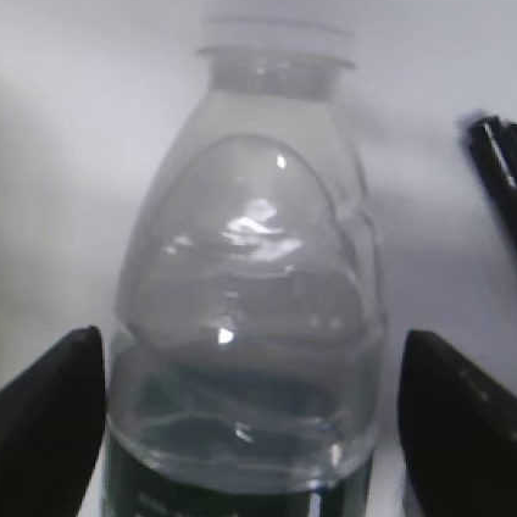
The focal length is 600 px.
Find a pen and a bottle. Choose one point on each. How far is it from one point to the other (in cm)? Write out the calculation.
Pen: pixel (515, 179), depth ~ 14.0 cm
Bottle: pixel (246, 344), depth ~ 15.7 cm
Gap across the image ~ 7.5 cm
Depth gap = 15.7 - 14.0 = 1.7 cm
Straight-line distance = sqrt(gap across the image**2 + depth gap**2) = sqrt(7.5**2 + 1.7**2) = 7.7 cm
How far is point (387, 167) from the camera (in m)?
0.151
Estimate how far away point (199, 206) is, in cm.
15.4
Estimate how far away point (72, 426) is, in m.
0.101
